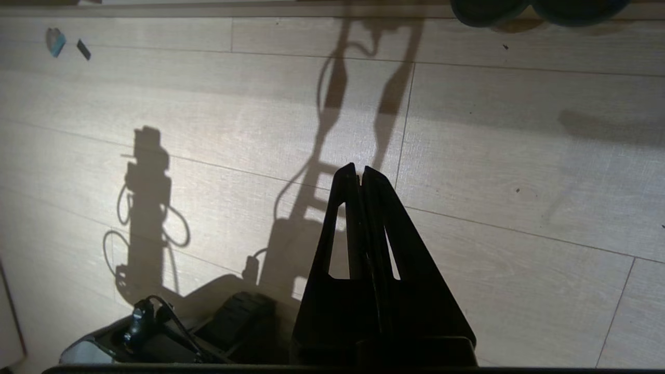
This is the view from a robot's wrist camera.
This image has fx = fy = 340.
What's the distance to point (521,175) from the camera position? No need to be exact.
=> 16 inches
Can you tell how far point (90,198) is from the camera? No need to be exact.
=> 31 inches
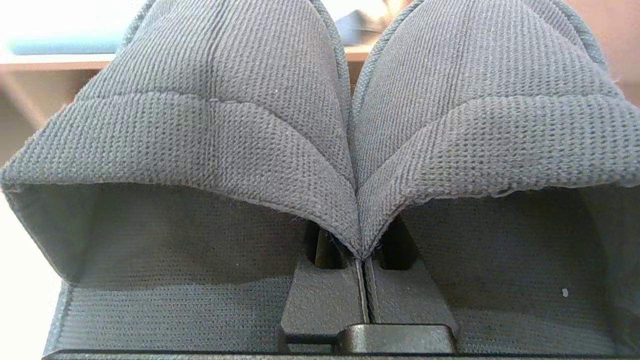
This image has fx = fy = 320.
What's the distance to point (72,59) from the camera position? No need to be exact.
=> 27 inches
